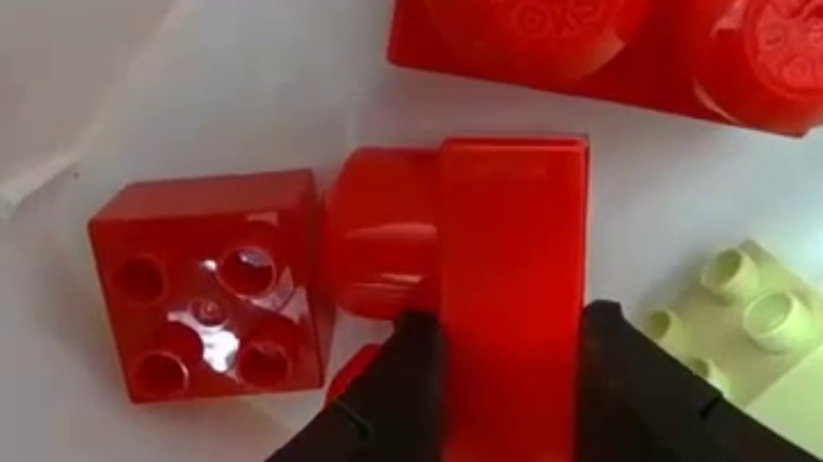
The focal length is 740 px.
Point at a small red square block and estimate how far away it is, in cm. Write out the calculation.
Location: (209, 284)
Edges: (104, 296), (316, 279)
Size in pixels = sqrt((316 - 104)^2 + (296 - 279)^2) = 213 px
True size: about 3.2 cm
Distance = focal length * true size / size in pixels = 740 * 3.2 / 213 = 11.1 cm
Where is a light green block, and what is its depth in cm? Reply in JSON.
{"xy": [778, 341], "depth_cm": 11.2}
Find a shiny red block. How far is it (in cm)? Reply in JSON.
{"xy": [492, 351], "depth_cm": 9.9}
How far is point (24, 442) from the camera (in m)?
0.141
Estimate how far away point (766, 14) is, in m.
0.083
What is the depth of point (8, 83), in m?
0.120
